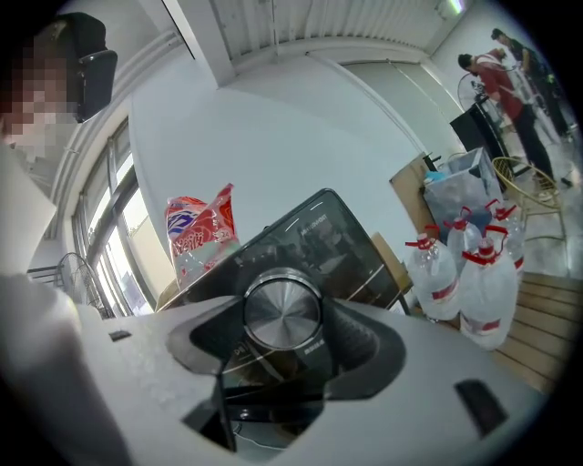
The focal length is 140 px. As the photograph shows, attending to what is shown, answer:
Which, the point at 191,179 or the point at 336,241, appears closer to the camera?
the point at 336,241

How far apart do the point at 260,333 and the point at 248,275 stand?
5.9cm

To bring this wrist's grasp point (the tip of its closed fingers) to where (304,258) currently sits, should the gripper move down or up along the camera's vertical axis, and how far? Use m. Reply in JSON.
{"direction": "up", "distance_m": 0.028}

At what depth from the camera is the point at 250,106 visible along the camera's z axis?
89.0 cm

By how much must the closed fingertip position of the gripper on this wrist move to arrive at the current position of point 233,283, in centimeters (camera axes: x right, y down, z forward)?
(-4.8, 0.0, 2.6)

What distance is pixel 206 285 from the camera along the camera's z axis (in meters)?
0.127

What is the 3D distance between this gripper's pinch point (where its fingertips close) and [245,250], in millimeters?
52

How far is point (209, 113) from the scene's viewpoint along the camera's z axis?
887mm

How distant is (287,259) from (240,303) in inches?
2.35

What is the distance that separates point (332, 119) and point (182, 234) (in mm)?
1265

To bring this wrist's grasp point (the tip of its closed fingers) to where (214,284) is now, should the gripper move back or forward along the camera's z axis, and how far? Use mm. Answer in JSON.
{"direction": "forward", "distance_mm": 21}

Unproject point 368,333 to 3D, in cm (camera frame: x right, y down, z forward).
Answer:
(4.1, 5.1, 5.4)

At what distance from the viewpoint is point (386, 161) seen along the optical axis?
0.892 meters

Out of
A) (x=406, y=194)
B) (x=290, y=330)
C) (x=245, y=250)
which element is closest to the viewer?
(x=290, y=330)

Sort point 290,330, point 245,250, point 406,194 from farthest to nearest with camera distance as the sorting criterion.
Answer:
point 406,194 → point 245,250 → point 290,330

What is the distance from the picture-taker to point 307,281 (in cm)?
9.5

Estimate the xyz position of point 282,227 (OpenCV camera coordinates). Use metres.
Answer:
(-0.004, -0.004, 0.129)

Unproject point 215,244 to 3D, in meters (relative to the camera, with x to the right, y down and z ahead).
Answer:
(-0.118, 0.020, 0.212)

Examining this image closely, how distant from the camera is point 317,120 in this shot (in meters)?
0.893

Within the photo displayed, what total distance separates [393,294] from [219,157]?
1.158 metres

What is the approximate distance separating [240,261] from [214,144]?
3.809 feet

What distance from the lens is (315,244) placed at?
0.128 metres

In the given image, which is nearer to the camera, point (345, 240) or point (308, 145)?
point (345, 240)

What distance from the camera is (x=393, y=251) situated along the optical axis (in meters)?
0.868

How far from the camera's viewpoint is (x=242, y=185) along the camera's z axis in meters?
0.885

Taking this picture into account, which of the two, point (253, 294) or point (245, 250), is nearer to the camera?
point (253, 294)

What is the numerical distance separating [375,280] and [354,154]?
42.48 inches
